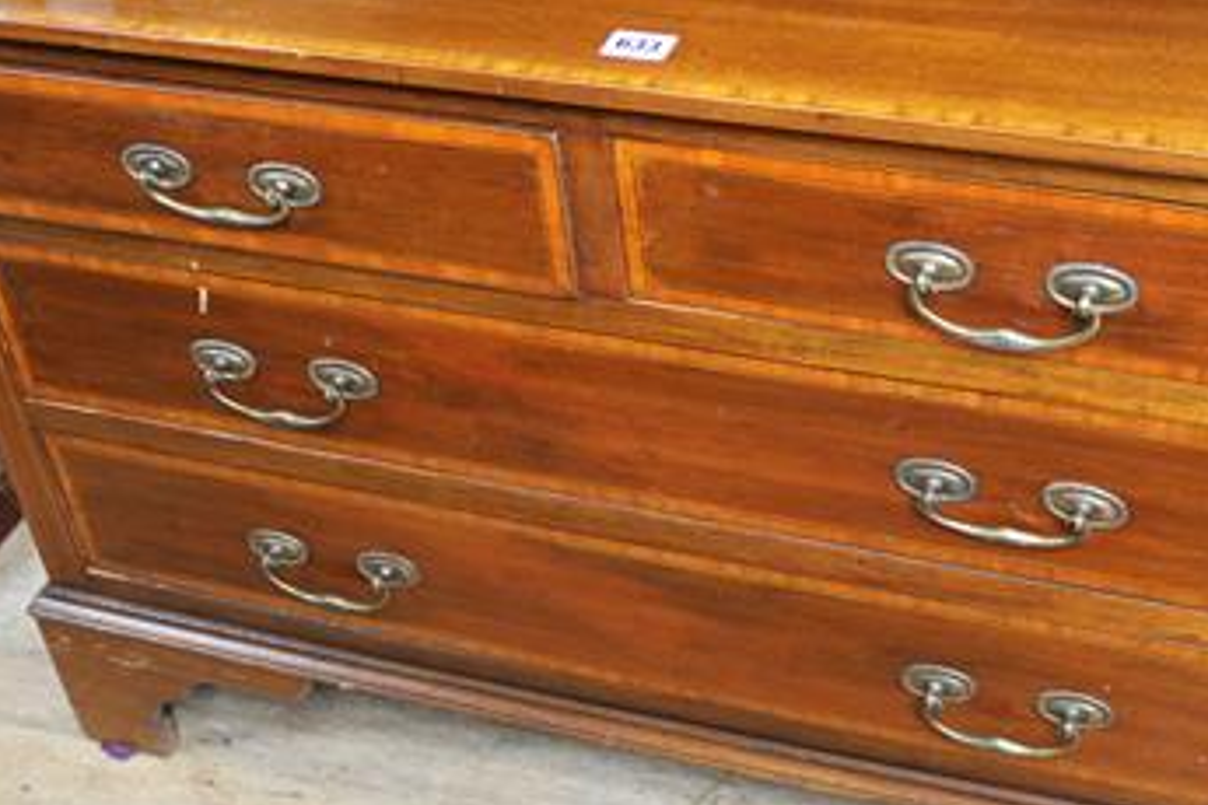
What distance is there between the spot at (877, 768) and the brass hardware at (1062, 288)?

0.42 metres

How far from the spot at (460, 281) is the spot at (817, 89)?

0.27 metres

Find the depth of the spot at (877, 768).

1.89 metres

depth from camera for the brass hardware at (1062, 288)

1.60 metres

